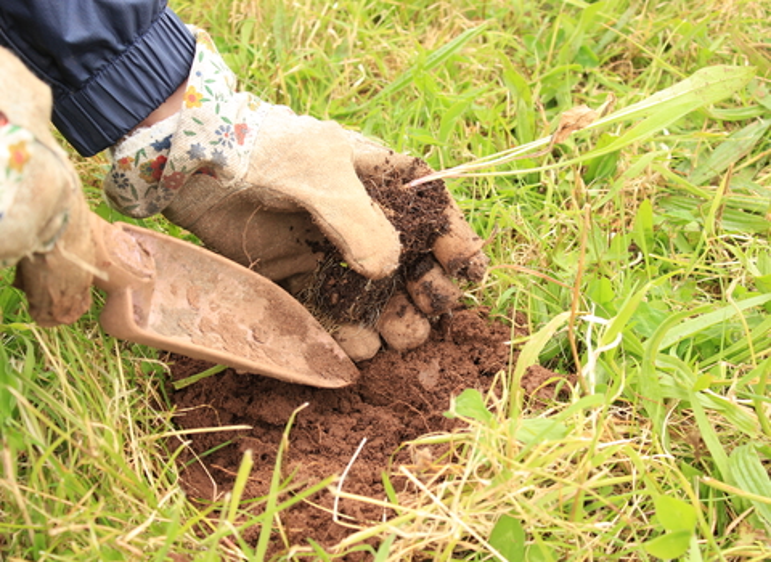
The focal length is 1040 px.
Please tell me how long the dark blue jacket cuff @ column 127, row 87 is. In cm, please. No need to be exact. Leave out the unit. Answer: 9
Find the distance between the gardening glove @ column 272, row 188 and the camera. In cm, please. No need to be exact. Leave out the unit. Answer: 56
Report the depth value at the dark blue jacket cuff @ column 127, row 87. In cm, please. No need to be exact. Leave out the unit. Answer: 54
